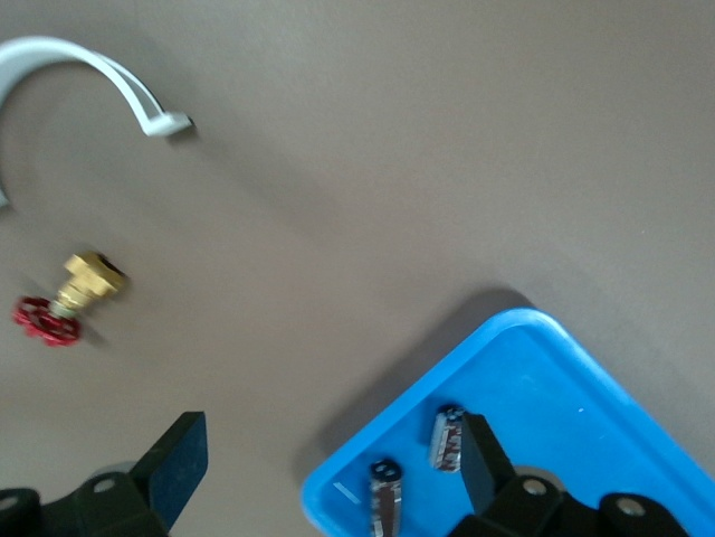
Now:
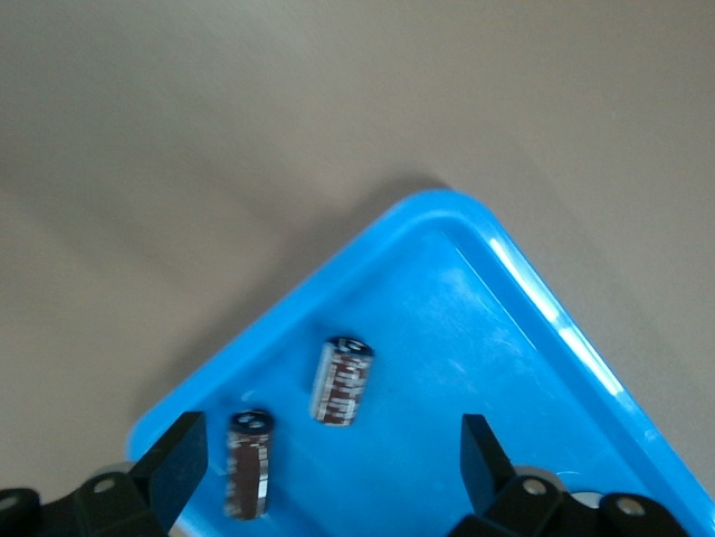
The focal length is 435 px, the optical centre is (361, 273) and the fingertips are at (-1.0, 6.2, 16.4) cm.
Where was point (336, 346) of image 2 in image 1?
[447, 415]
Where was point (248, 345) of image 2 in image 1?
[388, 422]
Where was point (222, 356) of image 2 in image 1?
[369, 430]
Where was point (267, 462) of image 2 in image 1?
[400, 500]
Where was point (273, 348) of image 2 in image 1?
[403, 421]
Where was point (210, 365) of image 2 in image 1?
[360, 437]
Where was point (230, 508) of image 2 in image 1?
[376, 533]
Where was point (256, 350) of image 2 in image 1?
[394, 426]
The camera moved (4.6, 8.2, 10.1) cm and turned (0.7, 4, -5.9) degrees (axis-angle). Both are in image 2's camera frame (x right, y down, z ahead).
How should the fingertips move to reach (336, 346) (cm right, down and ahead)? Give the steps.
Same point in image 1: (447, 415)
Lens distortion: small
Corrected for the turn = (447, 415) rotated by (-0.7, -4, 5.9) degrees = (401, 426)
Parallax in y = 426 - 346 = 80 px
Pixels from centre = 426 - 273 = 153 px
Depth = (focal length × move down - pixels from centre × move ahead) / parallax = (435 × 8.2 - 153 × 10.1) / 80 = (3567 - 1545.3) / 80 = 2021.7 / 80 = 25.3 cm
Right of the camera = (x - centre x) × depth / focal length = (336 - 361) × 25.3 / 435 = -1.5 cm
Down from the camera = (y - centre y) × depth / focal length = (346 - 273) × 25.3 / 435 = 4.2 cm
Offset = (right, down, depth) - fingertips = (-1.5, 4.2, 25.3) - (-1.0, 6.2, 16.4) = (-0.5, -2.0, 8.9) cm
Is that point where the fingertips would close? no
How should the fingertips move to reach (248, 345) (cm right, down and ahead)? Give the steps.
Same point in image 1: (388, 422)
Lens distortion: small
Corrected for the turn = (388, 422) rotated by (-0.7, -4, 5.9) degrees = (342, 428)
Parallax in x = 342 - 248 = 94 px
Pixels from centre = 342 - 361 = -19 px
Depth = (focal length × move right - pixels from centre × move ahead) / parallax = (435 × 4.6 - (-19) × 10.1) / 94 = (2001 - (-191.9)) / 94 = 2192.9 / 94 = 23.3 cm
Right of the camera = (x - centre x) × depth / focal length = (248 - 361) × 23.3 / 435 = -6.1 cm
Down from the camera = (y - centre y) × depth / focal length = (345 - 273) × 23.3 / 435 = 3.9 cm
Offset = (right, down, depth) - fingertips = (-6.1, 3.9, 23.3) - (-1.0, 6.2, 16.4) = (-5.1, -2.3, 6.9) cm
Is that point where the fingertips would close? no
